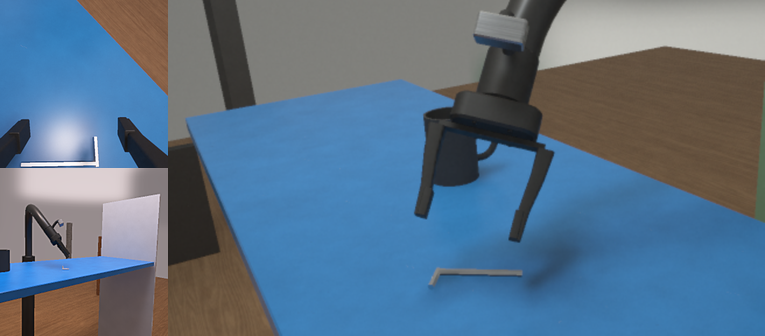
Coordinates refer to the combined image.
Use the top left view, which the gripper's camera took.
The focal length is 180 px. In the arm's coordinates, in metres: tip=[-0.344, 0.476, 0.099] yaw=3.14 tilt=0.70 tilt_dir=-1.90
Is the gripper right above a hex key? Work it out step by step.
Hex key: pixel (66, 162)
Where the gripper would land if lowered vertically: (62, 139)
Offset right in the picture ≈ 0.004 m
Offset up in the picture ≈ -0.026 m
Picture right, in the arm's axes = (cos(yaw), sin(yaw)) = (cos(3.14), sin(3.14)) = (-1.000, 0.002)
Picture up, in the arm's axes = (-sin(yaw), cos(yaw)) = (-0.002, -1.000)
Move = offset right × picture right + offset up × picture up = 0.004 × (-1.000, 0.002) + (-0.026) × (-0.002, -1.000) = (-0.004, 0.026) m
Goal = tip + move = (-0.344, 0.476) + (-0.004, 0.026) = (-0.348, 0.502) m
Distance to move = √((-0.004)² + 0.026²) = 0.026 m
Lined up (within 0.02 m)? 0.026 ≥ 0.02, so no
